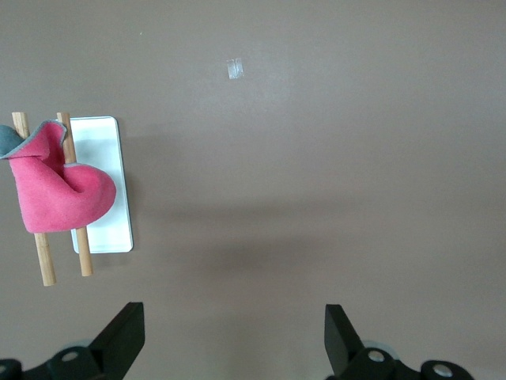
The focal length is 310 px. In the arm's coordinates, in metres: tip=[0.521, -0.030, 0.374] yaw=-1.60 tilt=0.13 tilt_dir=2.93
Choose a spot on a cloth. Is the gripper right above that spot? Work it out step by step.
Cloth: pixel (58, 186)
Going straight down, the gripper lands at: (254, 183)
Offset right in the image ≈ -0.253 m
Offset up in the image ≈ 0.026 m
Image right, in the arm's axes = (cos(yaw), sin(yaw)) = (cos(-1.60), sin(-1.60)) = (-0.029, -1.000)
Image up, in the arm's axes = (-sin(yaw), cos(yaw)) = (1.000, -0.029)
Move = offset right · image right + offset up · image up = -0.253 · (-0.029, -1.000) + 0.026 · (1.000, -0.029) = (0.033, 0.252) m
New position = tip + move = (0.521, -0.030) + (0.033, 0.252) = (0.554, 0.222) m
Length of the move = √(0.033² + 0.252²) = 0.254 m
Lined up (within 0.02 m)? 0.254 ≥ 0.02, so no
